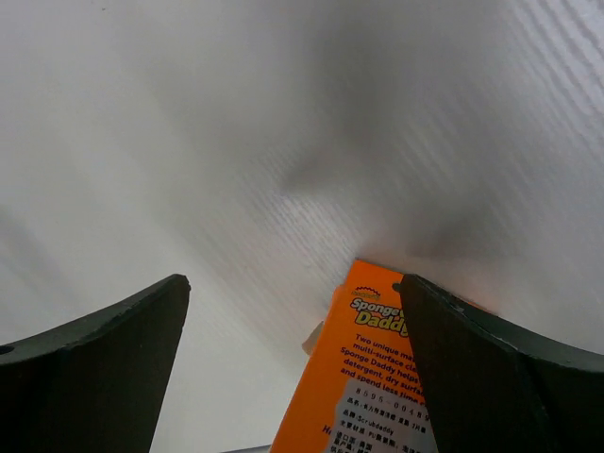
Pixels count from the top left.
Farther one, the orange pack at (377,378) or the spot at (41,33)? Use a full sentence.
Given the orange pack at (377,378) and the spot at (41,33), the farther one from the lens is the spot at (41,33).
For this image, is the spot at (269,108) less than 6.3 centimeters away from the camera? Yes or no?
No.
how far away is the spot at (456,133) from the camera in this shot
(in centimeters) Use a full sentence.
The estimated depth of the spot at (456,133) from the camera is 13.2 centimeters.
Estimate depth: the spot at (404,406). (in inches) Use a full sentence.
Measured from the camera, the spot at (404,406) is 4.8 inches away.
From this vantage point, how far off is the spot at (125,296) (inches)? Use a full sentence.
The distance between the lens and the spot at (125,296) is 10.3 inches.
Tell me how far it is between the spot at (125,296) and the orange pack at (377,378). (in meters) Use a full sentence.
A string stretched from the spot at (125,296) to the orange pack at (377,378) would measure 0.203 meters.
